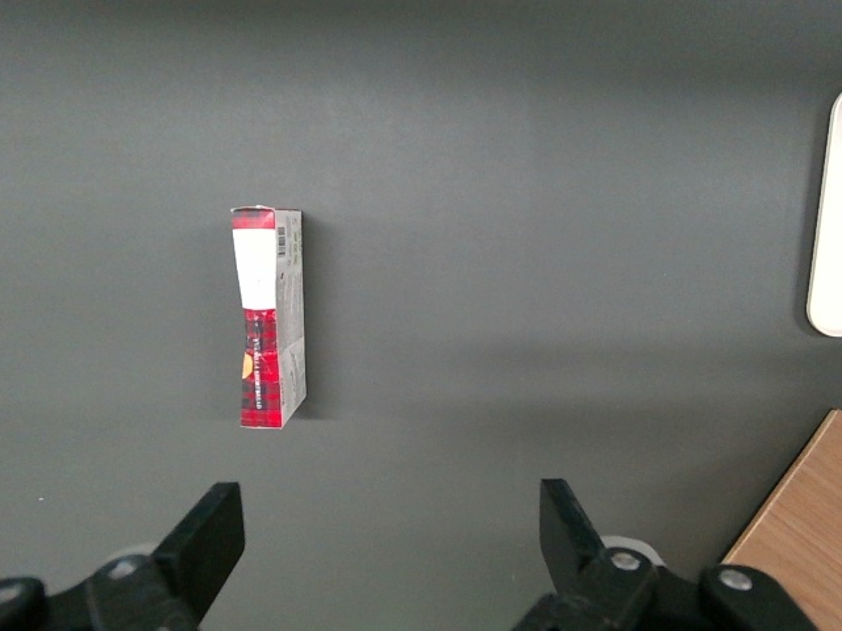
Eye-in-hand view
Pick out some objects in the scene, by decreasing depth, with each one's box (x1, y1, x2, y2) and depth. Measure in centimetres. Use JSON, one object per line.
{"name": "brown wooden board", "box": [724, 410, 842, 630], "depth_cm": 52.4}
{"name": "red and white box", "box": [232, 206, 307, 429], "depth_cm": 42.9}

